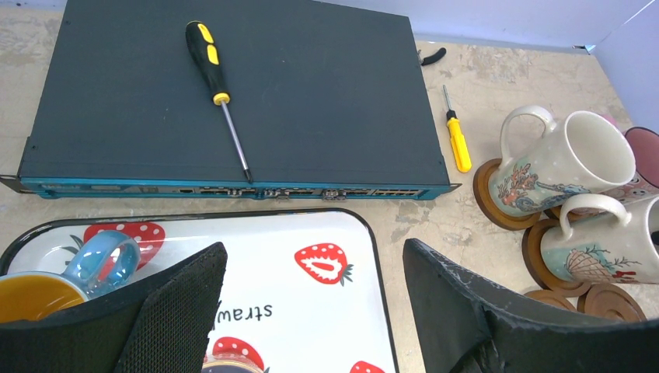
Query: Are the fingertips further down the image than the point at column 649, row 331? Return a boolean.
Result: False.
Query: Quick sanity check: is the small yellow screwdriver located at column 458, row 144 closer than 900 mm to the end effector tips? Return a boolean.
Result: true
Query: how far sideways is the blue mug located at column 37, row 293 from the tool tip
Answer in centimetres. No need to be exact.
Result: Looks like 20 cm to the left.
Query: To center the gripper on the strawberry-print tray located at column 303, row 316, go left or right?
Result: I'd say left.
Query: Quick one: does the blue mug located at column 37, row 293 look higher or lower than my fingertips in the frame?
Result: The blue mug located at column 37, row 293 is lower in the frame.
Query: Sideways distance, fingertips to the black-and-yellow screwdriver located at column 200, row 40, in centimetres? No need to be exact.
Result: Roughly 14 cm to the left for the black-and-yellow screwdriver located at column 200, row 40.
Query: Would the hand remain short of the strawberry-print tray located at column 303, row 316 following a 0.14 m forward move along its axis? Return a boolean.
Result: false
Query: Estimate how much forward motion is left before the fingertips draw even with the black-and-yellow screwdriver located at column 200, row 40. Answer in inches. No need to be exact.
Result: 11 in from the fingertips.
